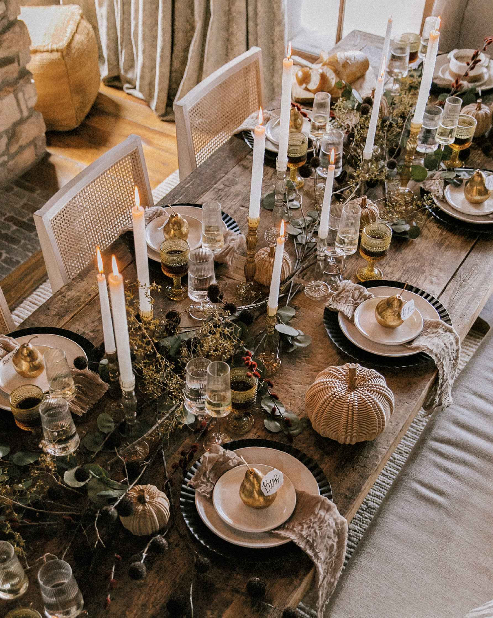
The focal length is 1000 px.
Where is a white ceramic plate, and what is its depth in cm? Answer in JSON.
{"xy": [273, 461], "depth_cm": 225.7}
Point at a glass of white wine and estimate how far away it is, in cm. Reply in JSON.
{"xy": [218, 400], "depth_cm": 218.4}
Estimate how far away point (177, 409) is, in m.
2.358
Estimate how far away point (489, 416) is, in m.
2.931
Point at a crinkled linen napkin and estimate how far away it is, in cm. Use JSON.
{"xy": [298, 528], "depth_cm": 210.9}
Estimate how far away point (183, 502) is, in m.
2.172
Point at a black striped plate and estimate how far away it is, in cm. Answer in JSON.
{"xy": [224, 545], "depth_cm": 210.6}
